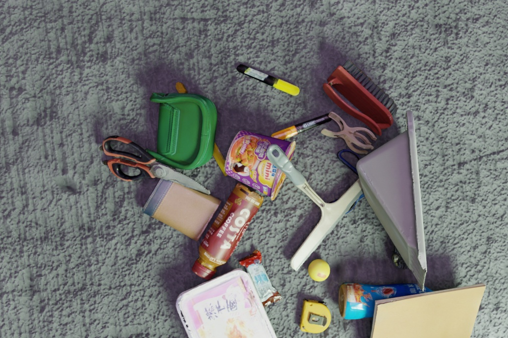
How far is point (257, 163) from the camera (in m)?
0.762
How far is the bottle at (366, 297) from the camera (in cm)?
85.3
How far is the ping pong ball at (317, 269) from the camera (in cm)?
85.0
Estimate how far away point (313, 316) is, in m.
0.840
